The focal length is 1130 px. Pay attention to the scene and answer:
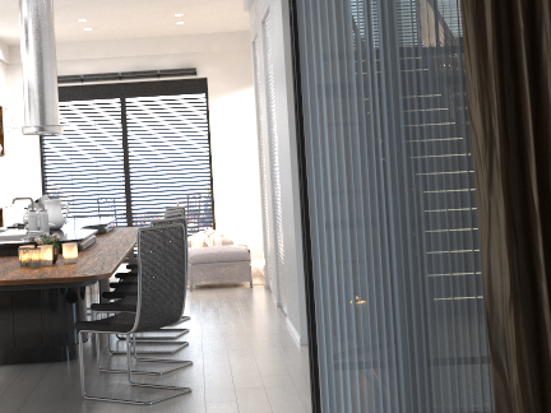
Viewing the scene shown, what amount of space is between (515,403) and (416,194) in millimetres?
764

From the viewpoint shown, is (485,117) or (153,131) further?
(153,131)

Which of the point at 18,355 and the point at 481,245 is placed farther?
the point at 18,355

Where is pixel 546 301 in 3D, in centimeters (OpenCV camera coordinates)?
(89, 31, 394)

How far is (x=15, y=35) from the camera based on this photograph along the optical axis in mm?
15305

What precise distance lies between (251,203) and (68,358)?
883cm

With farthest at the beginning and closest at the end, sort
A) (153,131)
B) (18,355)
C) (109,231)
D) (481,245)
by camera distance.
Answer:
(153,131), (109,231), (18,355), (481,245)

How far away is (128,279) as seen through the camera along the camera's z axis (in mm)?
9408

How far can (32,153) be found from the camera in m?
16.6

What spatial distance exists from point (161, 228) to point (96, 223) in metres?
3.86

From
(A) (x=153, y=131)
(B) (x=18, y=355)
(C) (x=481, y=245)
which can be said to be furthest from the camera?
(A) (x=153, y=131)

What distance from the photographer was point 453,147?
13.3 ft

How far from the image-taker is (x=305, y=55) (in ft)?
13.1

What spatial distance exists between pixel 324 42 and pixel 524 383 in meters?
1.34

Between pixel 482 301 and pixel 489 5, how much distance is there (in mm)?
1014

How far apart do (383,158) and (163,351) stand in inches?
186

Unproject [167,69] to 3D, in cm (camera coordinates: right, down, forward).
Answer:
(-158, -202, 1652)

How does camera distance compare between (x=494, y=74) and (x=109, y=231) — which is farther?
(x=109, y=231)

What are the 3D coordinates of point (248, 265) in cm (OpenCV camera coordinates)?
(-31, 65, 1261)

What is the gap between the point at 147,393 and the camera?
687 cm

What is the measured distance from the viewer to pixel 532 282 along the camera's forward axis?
396 centimetres

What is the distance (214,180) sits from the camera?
16768mm

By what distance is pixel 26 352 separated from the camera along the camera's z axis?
26.5 feet
